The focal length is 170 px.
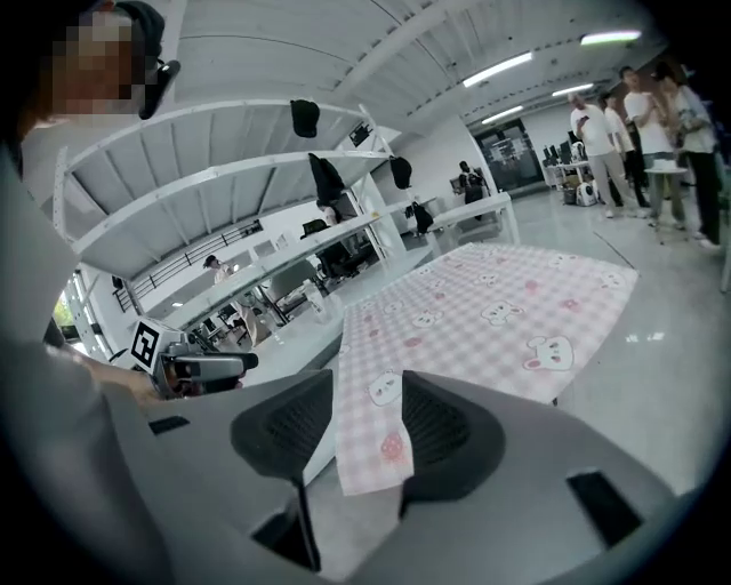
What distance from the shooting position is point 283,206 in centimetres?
118.7

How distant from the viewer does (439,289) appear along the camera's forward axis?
0.566m

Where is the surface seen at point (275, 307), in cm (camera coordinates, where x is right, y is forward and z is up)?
(-74.9, 131.9, -15.3)

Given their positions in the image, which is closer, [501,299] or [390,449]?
[390,449]

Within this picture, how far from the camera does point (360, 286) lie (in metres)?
1.169

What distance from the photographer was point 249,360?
207 mm

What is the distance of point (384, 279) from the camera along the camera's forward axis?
1.083 meters

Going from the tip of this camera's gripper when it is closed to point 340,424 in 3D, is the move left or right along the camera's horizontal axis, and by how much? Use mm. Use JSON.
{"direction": "left", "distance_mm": 41}

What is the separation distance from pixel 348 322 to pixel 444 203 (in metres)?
4.844

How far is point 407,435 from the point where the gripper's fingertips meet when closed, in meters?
0.204

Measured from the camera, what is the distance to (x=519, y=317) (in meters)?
0.288

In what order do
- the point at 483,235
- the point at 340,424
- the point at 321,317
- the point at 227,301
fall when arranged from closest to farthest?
1. the point at 340,424
2. the point at 227,301
3. the point at 321,317
4. the point at 483,235

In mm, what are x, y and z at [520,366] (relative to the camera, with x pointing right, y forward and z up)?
(243, 206, -122)

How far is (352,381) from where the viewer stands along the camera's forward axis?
0.371 metres

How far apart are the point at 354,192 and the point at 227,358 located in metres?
1.808

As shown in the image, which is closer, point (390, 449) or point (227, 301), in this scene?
point (390, 449)

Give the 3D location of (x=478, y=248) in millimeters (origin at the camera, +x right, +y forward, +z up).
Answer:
(511, 702, 188)

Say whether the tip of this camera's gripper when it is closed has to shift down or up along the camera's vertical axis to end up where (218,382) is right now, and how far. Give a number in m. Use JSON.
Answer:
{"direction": "down", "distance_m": 0.072}

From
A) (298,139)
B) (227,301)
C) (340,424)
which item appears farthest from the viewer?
(298,139)

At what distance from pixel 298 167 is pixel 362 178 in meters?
0.892

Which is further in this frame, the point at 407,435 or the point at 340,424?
the point at 340,424

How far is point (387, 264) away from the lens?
1.473 m

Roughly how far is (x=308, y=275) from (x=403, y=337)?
48.64 inches

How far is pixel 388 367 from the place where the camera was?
0.364 m

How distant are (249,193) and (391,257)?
4.402ft

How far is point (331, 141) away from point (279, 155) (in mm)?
993

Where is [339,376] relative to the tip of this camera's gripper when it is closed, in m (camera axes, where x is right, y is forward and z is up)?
(-0.060, 0.295, -0.165)
